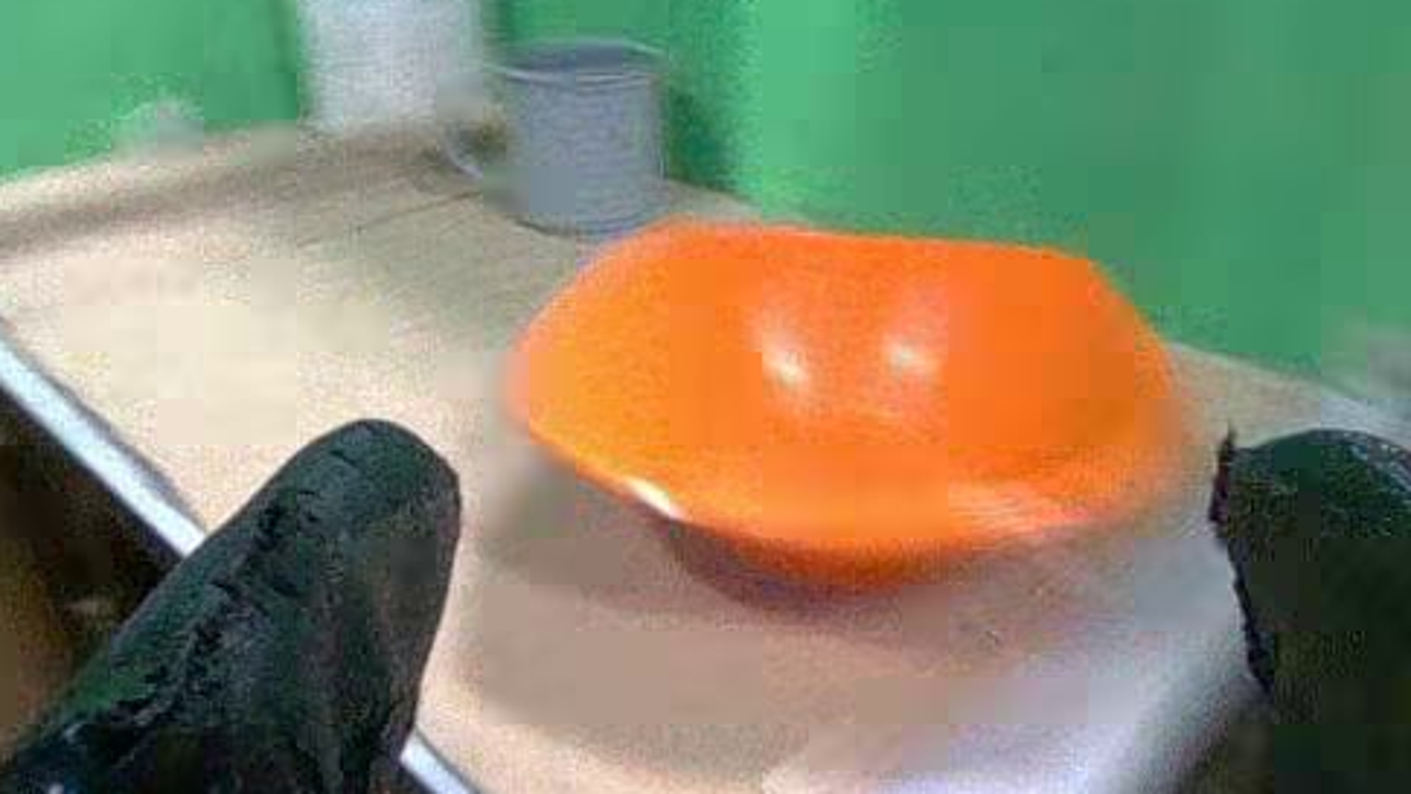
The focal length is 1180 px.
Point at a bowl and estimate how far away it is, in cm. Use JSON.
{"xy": [833, 399], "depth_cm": 41.1}
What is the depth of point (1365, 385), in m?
0.433
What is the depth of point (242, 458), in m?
0.403
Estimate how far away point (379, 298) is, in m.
0.518
